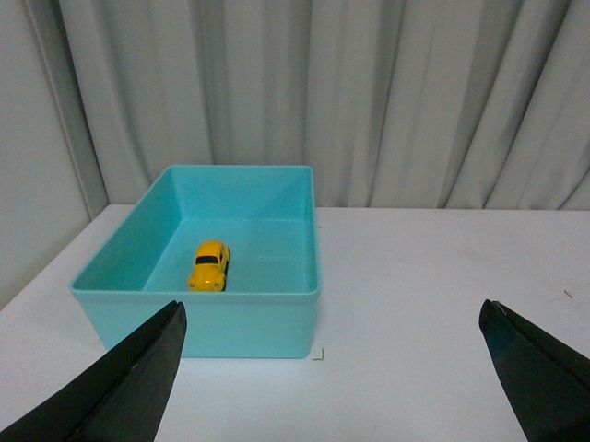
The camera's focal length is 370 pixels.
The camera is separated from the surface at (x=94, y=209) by 63.7 cm.
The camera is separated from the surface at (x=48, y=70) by 52.7 cm.
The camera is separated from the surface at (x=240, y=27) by 52.0 cm.
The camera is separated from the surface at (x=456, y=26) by 51.6 cm.
